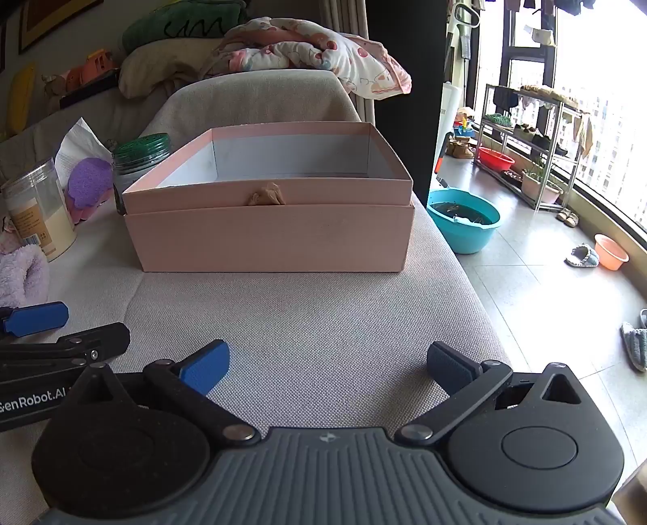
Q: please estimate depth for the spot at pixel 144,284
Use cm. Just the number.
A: 19.4
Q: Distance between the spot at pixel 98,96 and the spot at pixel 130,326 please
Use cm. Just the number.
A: 119.4
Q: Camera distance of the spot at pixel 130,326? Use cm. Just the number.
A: 16.2
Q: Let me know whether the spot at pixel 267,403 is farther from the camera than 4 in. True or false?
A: true
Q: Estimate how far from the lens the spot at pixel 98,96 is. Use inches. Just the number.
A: 29.4
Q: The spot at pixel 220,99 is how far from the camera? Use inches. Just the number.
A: 13.5
